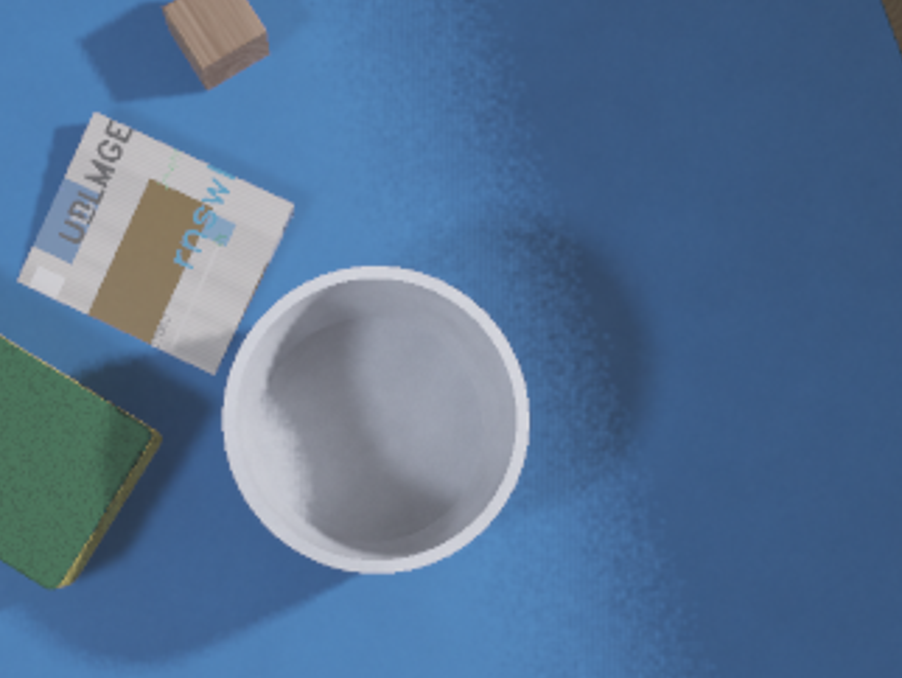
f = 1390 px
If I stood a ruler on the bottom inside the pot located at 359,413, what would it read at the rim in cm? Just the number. 6.3
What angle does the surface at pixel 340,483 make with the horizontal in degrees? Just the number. 0
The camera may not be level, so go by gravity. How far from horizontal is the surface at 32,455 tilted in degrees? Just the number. 0
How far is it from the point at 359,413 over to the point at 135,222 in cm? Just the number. 11.5
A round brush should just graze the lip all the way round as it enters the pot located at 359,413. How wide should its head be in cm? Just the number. 9.5
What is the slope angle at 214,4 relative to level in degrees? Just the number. 0
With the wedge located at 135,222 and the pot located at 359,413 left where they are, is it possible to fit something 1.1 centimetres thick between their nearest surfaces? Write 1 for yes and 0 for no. 1
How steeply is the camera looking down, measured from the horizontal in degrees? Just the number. 81
